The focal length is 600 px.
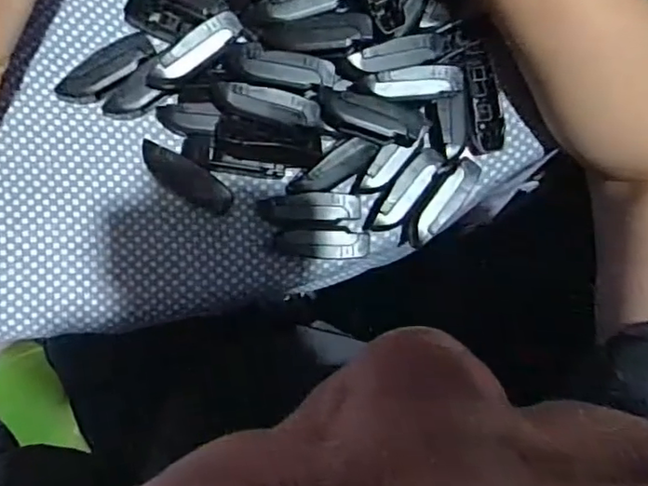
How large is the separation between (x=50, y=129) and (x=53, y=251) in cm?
6.7

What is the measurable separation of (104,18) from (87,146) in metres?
0.072

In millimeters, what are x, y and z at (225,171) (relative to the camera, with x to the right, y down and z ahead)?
(-54, -39, 332)

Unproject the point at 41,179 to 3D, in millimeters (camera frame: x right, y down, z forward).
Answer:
(-154, -35, 326)

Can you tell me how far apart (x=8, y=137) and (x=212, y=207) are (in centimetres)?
11.6

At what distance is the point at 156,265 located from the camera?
32.9 centimetres

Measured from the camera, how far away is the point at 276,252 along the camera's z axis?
1.090 feet

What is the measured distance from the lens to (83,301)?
12.83 inches

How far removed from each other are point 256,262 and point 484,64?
0.166m

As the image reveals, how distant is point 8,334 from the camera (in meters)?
0.324

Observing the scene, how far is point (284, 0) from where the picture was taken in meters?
0.309

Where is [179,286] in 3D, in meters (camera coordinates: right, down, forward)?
(-0.079, 0.024, 0.329)

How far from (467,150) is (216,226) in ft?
0.480

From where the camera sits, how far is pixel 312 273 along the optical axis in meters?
0.338

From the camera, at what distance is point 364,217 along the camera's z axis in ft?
1.117

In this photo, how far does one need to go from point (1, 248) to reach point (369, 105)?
21.1 cm

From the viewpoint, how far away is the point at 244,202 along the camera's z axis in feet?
1.095

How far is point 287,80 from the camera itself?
314mm
